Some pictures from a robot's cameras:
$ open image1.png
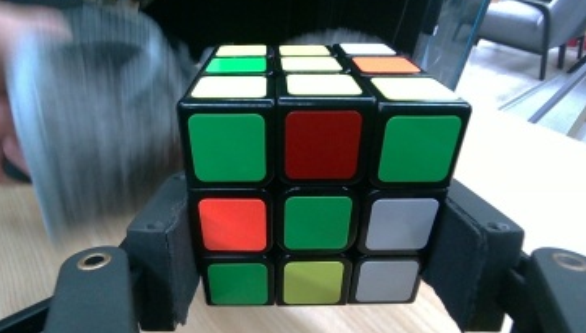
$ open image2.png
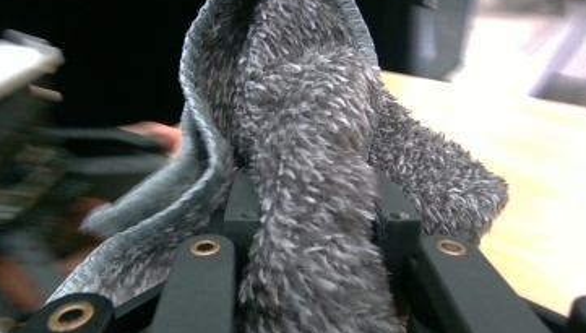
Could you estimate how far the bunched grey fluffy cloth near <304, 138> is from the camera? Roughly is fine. About 9 centimetres.
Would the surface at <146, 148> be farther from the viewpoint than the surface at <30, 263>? Yes.
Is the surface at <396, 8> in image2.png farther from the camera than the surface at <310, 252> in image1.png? Yes.
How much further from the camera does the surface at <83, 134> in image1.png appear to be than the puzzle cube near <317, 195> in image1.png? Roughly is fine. About 3 centimetres.
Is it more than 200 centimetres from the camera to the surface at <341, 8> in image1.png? No.
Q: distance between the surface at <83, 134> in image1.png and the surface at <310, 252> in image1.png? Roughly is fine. About 8 centimetres.
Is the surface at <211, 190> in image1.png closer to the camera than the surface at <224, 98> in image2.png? Yes.
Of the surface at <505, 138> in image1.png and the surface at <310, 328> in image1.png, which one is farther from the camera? The surface at <505, 138> in image1.png.
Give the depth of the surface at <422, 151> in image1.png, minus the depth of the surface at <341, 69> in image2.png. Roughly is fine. -4 centimetres.
